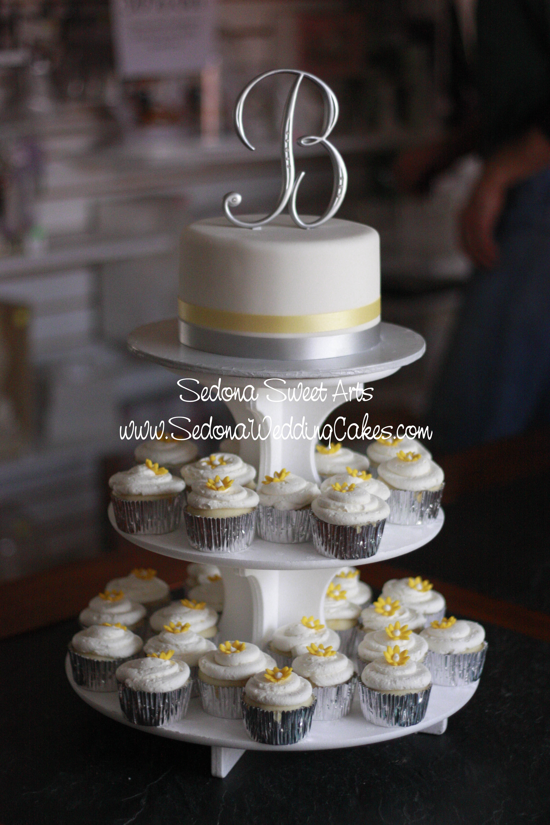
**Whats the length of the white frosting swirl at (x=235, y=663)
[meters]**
around 0.07 metres

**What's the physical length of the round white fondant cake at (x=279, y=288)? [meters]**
around 0.18 metres

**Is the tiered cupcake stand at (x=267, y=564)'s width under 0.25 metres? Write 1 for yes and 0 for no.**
0

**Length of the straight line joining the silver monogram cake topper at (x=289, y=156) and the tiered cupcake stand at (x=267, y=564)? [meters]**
around 0.38 metres

